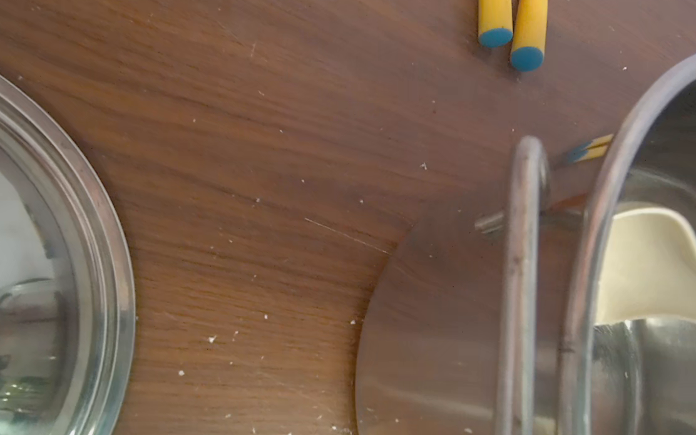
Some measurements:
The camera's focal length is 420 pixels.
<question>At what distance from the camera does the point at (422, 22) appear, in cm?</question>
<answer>33.4 cm</answer>
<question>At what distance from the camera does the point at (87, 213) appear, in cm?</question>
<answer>22.4 cm</answer>
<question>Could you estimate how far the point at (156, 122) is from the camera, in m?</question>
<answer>0.248 m</answer>
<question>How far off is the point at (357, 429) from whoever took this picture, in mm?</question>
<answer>254 mm</answer>
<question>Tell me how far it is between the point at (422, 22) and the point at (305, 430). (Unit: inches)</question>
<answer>11.4 in</answer>
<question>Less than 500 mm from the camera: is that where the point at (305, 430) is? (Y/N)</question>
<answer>Y</answer>
